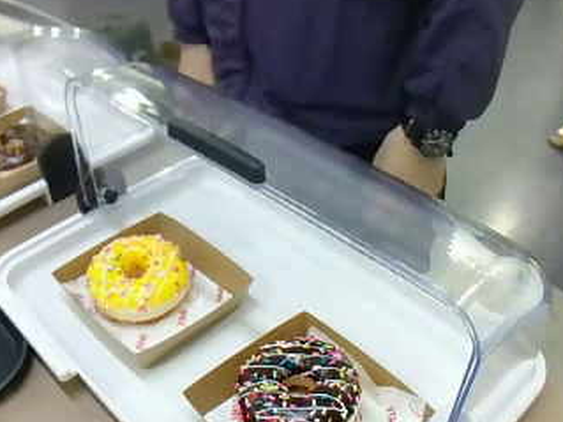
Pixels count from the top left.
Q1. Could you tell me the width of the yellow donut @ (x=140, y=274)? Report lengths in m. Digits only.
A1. 0.090

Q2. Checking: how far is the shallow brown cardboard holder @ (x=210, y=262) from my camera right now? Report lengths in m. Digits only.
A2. 0.591

